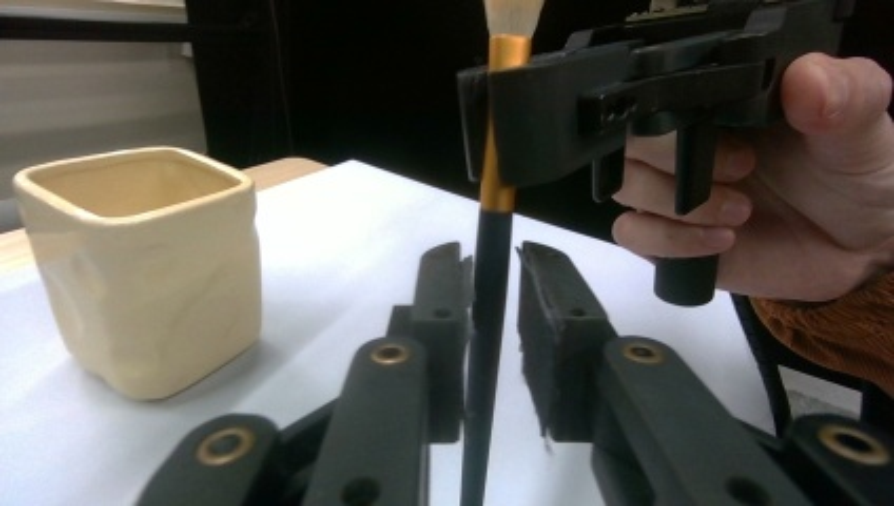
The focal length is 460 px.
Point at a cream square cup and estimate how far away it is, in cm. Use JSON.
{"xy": [184, 273], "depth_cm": 21.7}
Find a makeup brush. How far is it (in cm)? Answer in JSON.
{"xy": [488, 310], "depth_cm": 9.1}
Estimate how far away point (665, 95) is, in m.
0.10
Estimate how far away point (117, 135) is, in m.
1.38
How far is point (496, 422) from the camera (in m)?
0.27
